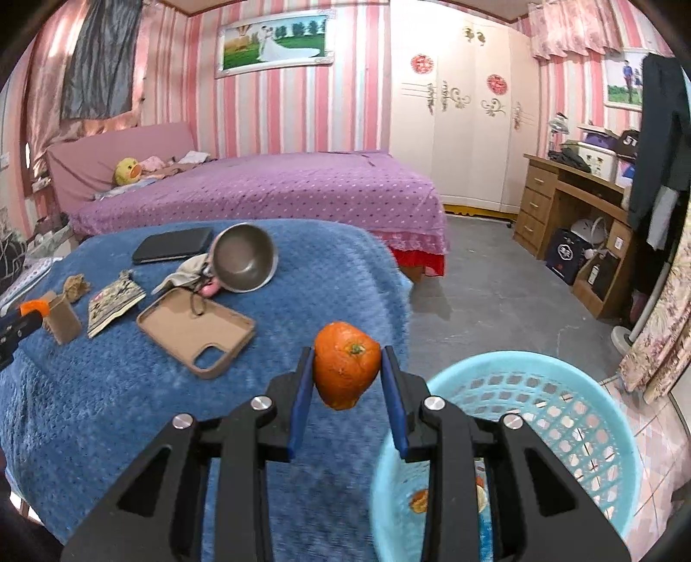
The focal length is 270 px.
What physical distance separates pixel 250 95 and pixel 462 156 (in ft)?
7.541

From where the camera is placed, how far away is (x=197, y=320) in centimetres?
24.6

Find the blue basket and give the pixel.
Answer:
(583, 415)

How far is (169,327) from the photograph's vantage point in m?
0.235

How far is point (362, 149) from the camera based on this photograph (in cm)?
261.6

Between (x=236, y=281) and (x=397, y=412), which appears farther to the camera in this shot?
(x=236, y=281)

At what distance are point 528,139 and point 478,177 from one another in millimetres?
748

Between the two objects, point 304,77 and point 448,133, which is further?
point 304,77

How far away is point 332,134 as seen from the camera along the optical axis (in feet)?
8.322

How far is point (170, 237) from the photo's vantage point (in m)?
0.396

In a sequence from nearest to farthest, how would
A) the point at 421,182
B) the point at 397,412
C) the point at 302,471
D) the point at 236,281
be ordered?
the point at 397,412
the point at 302,471
the point at 236,281
the point at 421,182

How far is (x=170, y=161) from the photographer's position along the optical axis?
2048 mm

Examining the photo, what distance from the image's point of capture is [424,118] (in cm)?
190.8

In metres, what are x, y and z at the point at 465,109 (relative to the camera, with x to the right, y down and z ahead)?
(1.070, -1.561, 1.829)

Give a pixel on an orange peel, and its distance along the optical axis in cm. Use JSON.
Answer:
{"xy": [346, 365], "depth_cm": 10.7}

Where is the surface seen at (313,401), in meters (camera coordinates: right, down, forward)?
(-0.024, 0.085, 0.178)

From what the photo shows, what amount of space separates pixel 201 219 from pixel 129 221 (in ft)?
1.498

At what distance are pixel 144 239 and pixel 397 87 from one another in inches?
88.47

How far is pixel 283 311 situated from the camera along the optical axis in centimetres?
26.0
